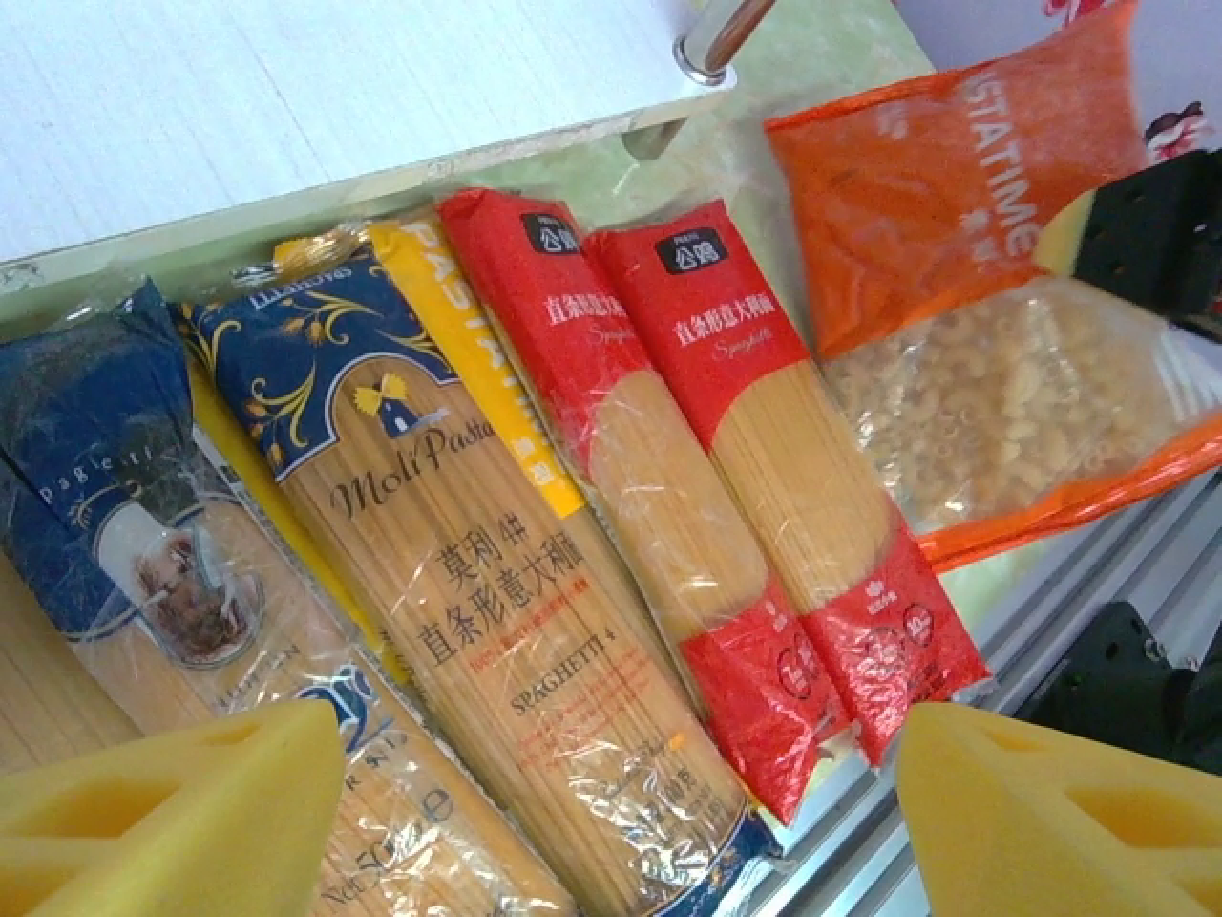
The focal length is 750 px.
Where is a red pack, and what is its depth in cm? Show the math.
Location: (694, 554)
Edges: (495, 191), (809, 777)
Size in the image = √((809 - 495)² + (777 - 191)²) = 665 px
Actual size ≈ 27.4 cm
Depth = focal length × actual size / size in the image = 750 × 27.4 / 665 = 30.9 cm
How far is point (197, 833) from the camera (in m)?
0.064
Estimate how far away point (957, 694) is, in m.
0.379
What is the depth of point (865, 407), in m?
0.403
